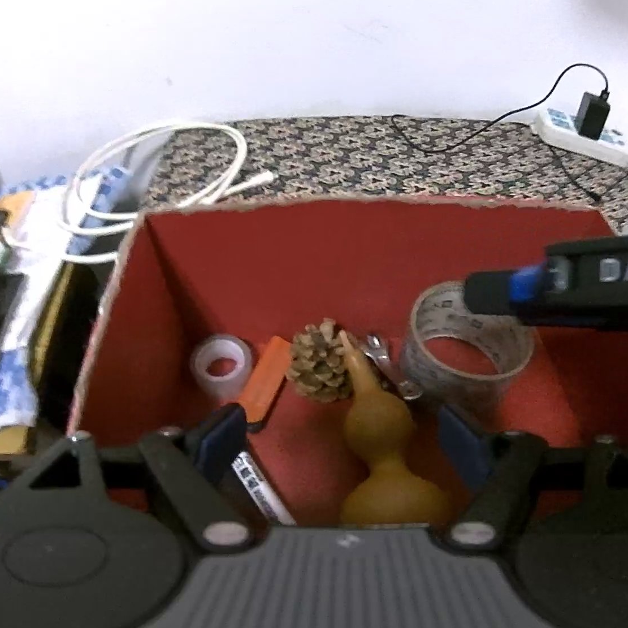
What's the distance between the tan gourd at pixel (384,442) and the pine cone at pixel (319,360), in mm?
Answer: 66
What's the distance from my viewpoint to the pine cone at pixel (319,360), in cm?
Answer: 25.7
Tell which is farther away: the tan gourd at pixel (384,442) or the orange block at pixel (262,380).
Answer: orange block
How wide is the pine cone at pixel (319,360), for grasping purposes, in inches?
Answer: 1.4
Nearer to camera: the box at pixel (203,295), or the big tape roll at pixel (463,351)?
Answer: box
